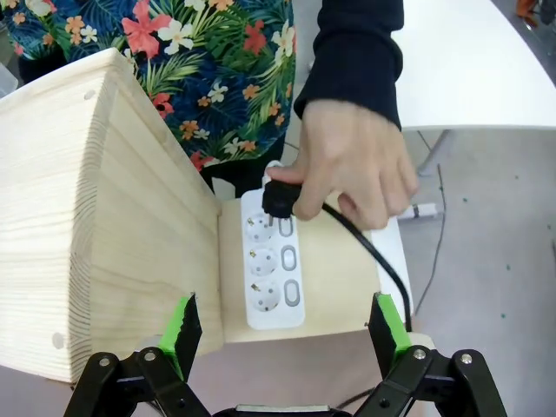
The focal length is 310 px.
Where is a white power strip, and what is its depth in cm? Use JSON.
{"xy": [274, 303], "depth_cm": 35.3}
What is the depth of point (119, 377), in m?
0.08
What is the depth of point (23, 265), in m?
0.13
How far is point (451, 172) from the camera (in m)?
1.44
